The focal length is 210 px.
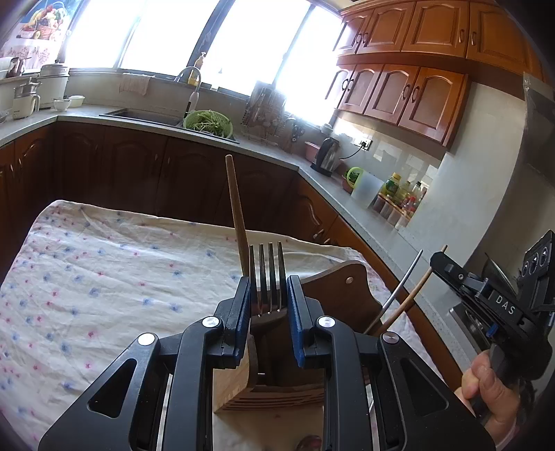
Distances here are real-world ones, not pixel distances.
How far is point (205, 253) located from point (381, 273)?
52.4 cm

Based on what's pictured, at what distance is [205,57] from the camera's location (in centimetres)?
118.7

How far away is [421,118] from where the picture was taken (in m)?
0.72

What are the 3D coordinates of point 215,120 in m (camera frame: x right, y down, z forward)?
(-0.313, -0.653, 1.166)

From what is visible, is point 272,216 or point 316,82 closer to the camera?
point 272,216

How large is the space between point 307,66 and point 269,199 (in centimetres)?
129.5

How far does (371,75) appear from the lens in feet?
3.34

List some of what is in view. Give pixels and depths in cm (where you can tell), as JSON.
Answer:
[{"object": "wooden stick", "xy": [237, 212]}, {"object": "metal fork", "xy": [272, 277]}, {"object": "green colander", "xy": [207, 120], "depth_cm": 115.7}, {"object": "wooden utensil holder", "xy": [278, 382]}, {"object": "chopstick", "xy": [409, 302]}, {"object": "flowered cloth", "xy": [104, 278], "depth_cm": 23.2}]

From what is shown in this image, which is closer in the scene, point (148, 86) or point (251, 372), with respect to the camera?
point (251, 372)

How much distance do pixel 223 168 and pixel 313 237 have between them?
567 millimetres

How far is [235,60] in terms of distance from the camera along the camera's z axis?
1291mm

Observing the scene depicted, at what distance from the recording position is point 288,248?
45.7 centimetres

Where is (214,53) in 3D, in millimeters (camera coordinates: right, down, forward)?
(-405, -1349, 1212)

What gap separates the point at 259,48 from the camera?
1278mm

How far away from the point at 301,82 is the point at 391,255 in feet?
5.39

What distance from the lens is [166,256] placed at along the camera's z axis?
0.32m

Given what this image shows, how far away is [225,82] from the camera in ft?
4.50

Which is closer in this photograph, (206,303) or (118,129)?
(206,303)
